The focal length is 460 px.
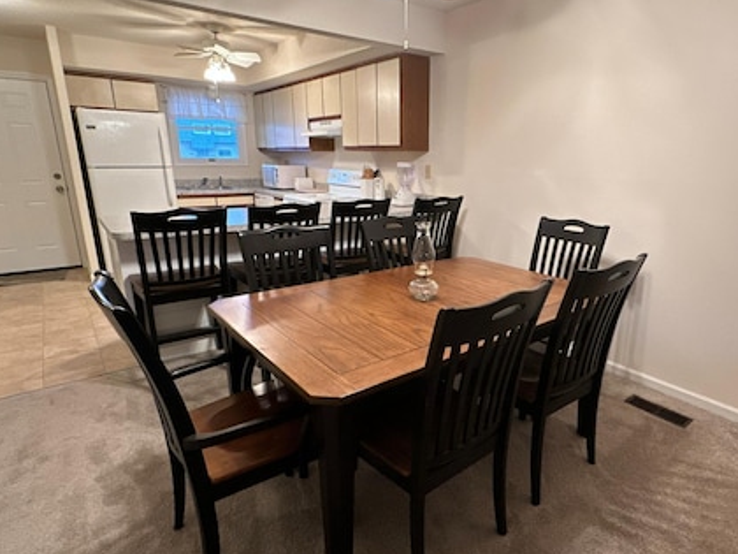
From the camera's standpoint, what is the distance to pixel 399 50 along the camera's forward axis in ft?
11.7

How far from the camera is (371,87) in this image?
3.96 m

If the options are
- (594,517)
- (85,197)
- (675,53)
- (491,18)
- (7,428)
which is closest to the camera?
(594,517)

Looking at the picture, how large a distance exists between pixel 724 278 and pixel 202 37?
477 cm

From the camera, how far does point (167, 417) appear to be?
135 cm

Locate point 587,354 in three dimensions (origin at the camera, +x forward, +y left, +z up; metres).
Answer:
(1.68, -0.87, -0.31)

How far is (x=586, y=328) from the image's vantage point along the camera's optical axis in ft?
5.19

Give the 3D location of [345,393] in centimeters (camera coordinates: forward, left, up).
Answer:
(119, 5, -30)

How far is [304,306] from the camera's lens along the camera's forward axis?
1.88 m

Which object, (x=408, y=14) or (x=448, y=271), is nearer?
(x=448, y=271)

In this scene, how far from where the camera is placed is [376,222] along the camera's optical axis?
8.37ft

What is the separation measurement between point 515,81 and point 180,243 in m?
2.35

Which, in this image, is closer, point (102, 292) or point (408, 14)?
point (102, 292)

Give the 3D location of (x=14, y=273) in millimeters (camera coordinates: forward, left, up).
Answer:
(5472, 3629, 31)

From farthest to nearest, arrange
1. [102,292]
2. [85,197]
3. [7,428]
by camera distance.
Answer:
[85,197]
[7,428]
[102,292]

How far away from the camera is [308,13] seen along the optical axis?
2991mm

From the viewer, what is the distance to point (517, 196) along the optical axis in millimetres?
3163

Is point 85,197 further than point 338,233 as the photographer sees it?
Yes

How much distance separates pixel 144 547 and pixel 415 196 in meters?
3.10

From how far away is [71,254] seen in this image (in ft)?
18.7

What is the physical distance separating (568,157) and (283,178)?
3858mm

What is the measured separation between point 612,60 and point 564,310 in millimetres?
1813

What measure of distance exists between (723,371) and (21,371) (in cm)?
405
